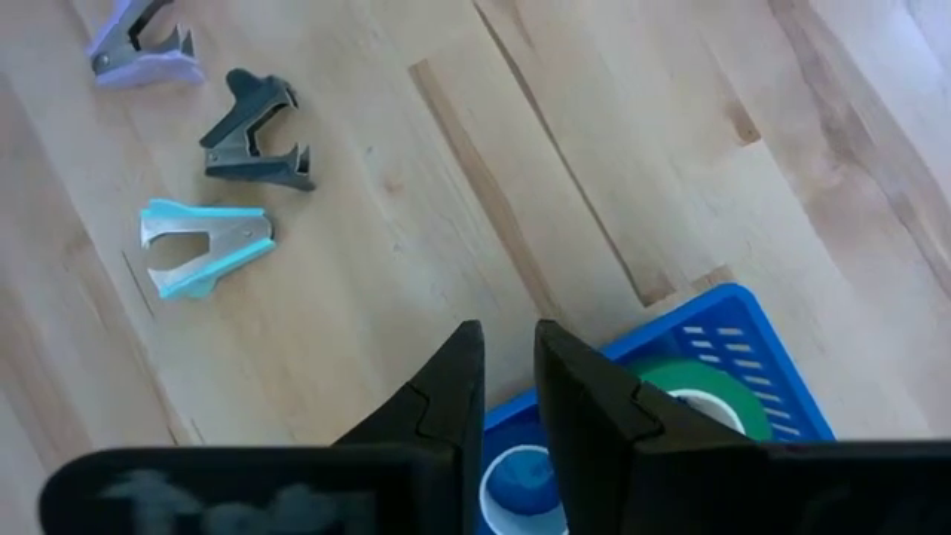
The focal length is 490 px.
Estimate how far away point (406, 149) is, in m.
0.233
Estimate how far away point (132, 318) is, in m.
0.236
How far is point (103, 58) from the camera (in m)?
0.228
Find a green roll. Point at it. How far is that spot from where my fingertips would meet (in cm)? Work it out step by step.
Where the fingertips would meet: at (519, 349), depth ≈ 10.9 cm
Green roll: at (685, 378), depth ≈ 18.0 cm
Ahead = object depth - fingertip depth = 18.0 - 10.9 = 7.1 cm
Right of the fingertips ≈ 6.9 cm
Down from the fingertips ≈ 2.3 cm
Distance = sqrt(ahead^2 + right^2 + down^2) = sqrt(7.1^2 + 6.9^2 + 2.3^2) = 10.2 cm
